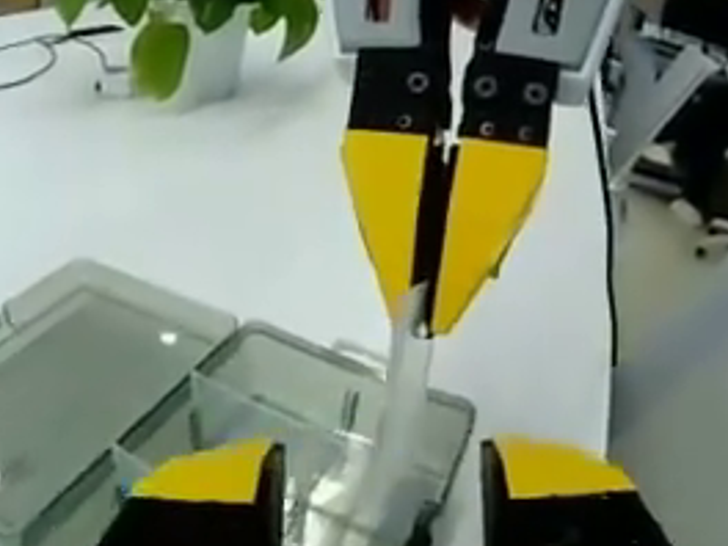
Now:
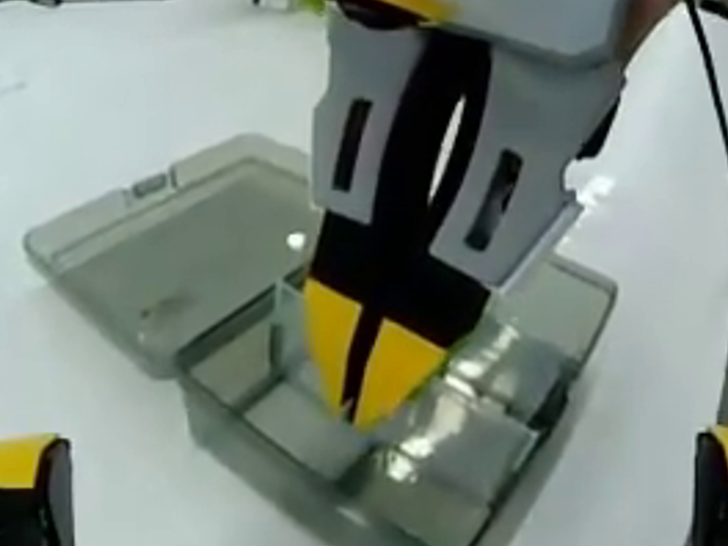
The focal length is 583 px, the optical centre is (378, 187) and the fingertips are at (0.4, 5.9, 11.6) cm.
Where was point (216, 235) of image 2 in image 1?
[55, 382]
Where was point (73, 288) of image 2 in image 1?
out of view
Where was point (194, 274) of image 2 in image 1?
[36, 431]
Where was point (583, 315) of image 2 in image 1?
[442, 441]
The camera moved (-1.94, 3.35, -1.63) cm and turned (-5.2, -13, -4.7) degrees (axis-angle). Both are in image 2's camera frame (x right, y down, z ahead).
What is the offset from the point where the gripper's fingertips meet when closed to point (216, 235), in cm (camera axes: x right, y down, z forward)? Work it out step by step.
Match in image 1: (55, 382)
Lens distortion: too large to triangulate
Depth ~ 27.5 cm
Right of the camera ~ -7.9 cm
Down from the camera ~ 2.4 cm
Offset = (right, down, depth) - fingertips = (-7.9, 2.4, 27.5) - (0.4, 5.9, 11.6) = (-8.3, -3.5, 15.9) cm
If I closed now, would that point be between the fingertips? no
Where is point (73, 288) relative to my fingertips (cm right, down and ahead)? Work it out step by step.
Match in image 1: out of view, so can't triangulate
Depth ~ 22.2 cm
Right of the camera ~ -13.0 cm
Down from the camera ~ 4.3 cm
Offset = (right, down, depth) - fingertips = (-13.0, 4.3, 22.2) - (0.4, 5.9, 11.6) = (-13.4, -1.6, 10.6) cm
If I closed now, would that point be between the fingertips? no
